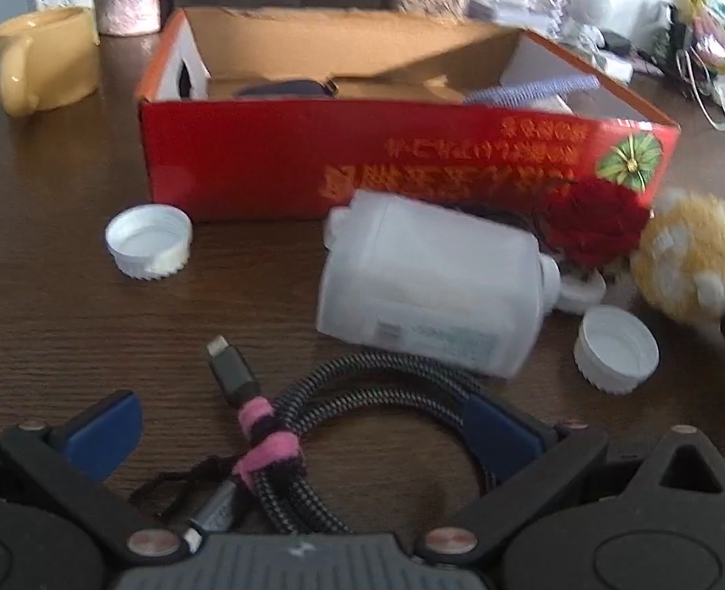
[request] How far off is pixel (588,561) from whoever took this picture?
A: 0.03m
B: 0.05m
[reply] B
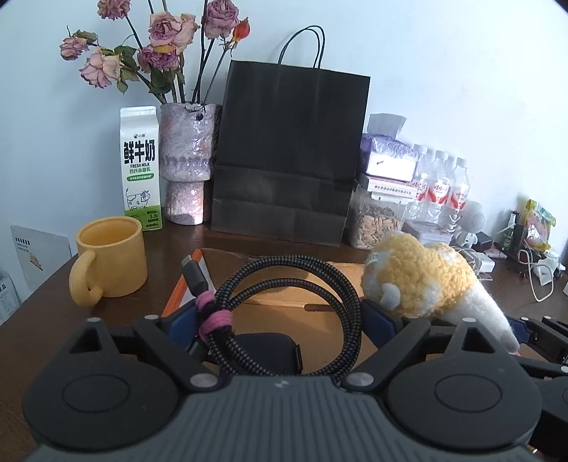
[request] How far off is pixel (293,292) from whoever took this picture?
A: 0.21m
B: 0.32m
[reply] B
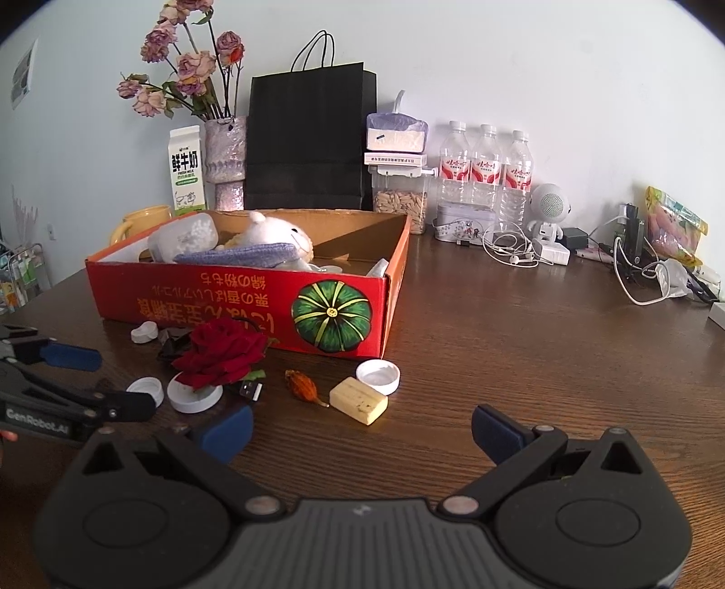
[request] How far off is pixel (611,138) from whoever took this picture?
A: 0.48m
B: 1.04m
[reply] A
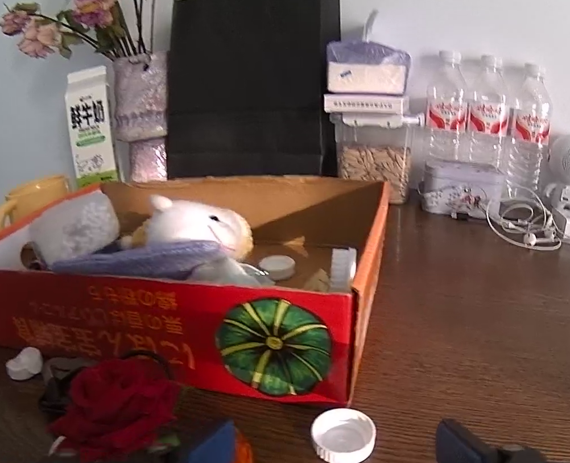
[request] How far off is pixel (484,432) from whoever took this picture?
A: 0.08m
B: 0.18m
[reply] B
